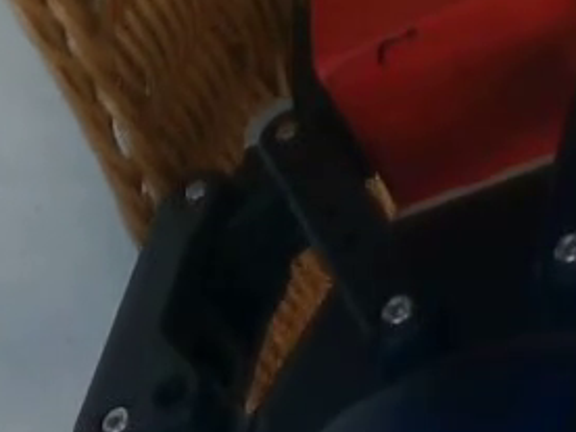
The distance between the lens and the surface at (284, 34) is 31.4 centimeters.
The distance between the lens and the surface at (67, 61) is 26.2 centimeters.
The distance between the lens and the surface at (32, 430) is 43.1 centimeters.
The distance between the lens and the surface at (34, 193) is 36.4 centimeters.
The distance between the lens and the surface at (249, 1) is 30.8 centimeters.
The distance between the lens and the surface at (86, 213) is 36.9 centimeters.
